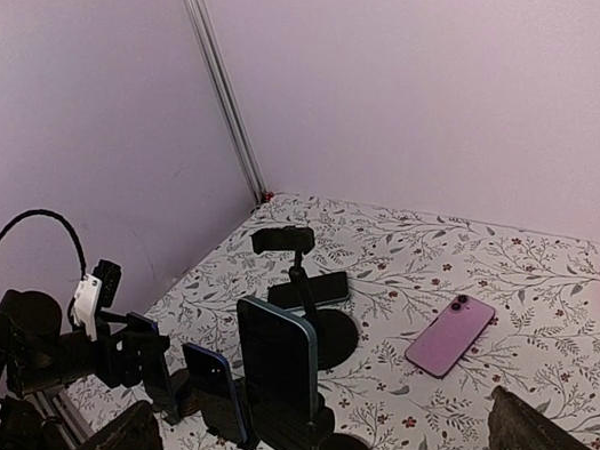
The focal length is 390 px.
So how far is the spot at pixel <284, 130> from the spot at pixel <487, 440>, in centimeters? 73.8
Taking the spot at pixel <428, 111> as the reference, how far behind it is the spot at pixel <232, 236> in depth, in centimeters? 26.2
Give me the range from the camera to the spot at pixel <200, 225>. Answer in centimeters. 93.4
the depth at the spot at pixel <284, 130>, in centimeters? 88.0
What's the depth of the spot at pixel <166, 419> in this frame, in centimeters? 51.3
what is distance of the spot at pixel <487, 440> to the camera
Answer in centimeters. 37.6
What depth would a depth sensor at the camera report for the spot at pixel <345, 125>, in centimeters? 76.9
